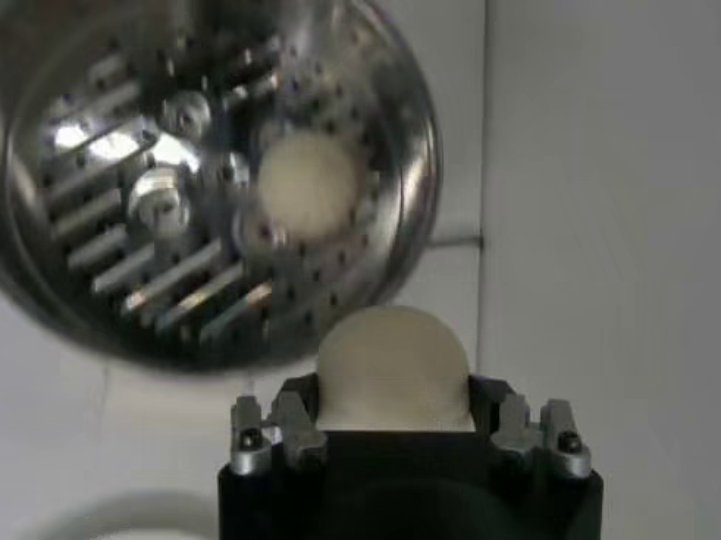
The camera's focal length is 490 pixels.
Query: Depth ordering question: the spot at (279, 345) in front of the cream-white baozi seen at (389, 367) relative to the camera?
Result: No.
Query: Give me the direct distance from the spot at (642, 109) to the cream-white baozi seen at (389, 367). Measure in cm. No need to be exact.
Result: Around 68 centimetres, point to point.
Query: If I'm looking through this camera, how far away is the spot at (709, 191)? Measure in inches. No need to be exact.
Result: I'd estimate 28 inches.
